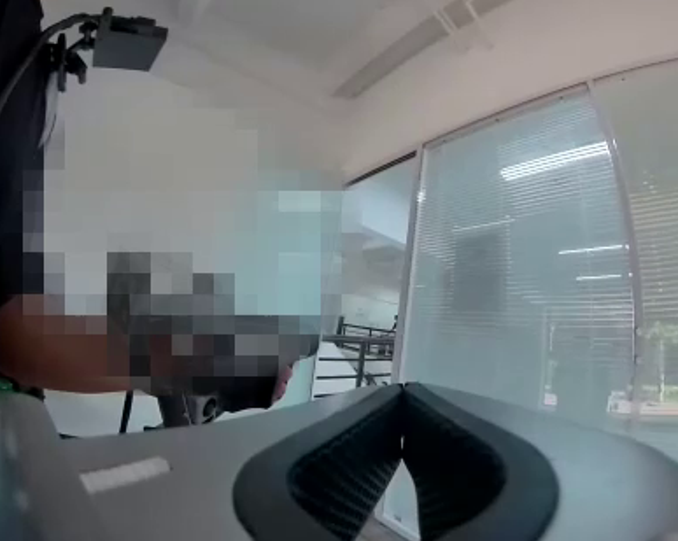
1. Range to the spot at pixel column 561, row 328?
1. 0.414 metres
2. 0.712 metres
2. 0.712 metres
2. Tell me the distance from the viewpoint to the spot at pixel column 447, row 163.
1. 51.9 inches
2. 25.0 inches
1. 51.9 inches
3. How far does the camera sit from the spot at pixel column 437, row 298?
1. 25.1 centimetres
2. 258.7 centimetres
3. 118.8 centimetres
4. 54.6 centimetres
3. 118.8 centimetres
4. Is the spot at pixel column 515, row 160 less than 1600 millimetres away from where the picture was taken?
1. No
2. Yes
2. Yes
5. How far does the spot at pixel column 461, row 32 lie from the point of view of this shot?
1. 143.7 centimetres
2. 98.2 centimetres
1. 143.7 centimetres
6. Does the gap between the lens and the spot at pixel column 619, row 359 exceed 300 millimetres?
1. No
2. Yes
2. Yes
